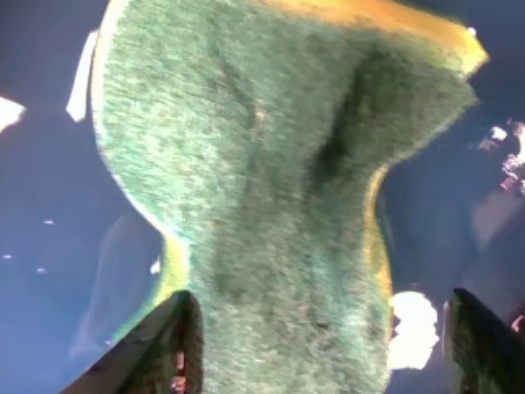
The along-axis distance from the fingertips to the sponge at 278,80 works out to 0.021 m.
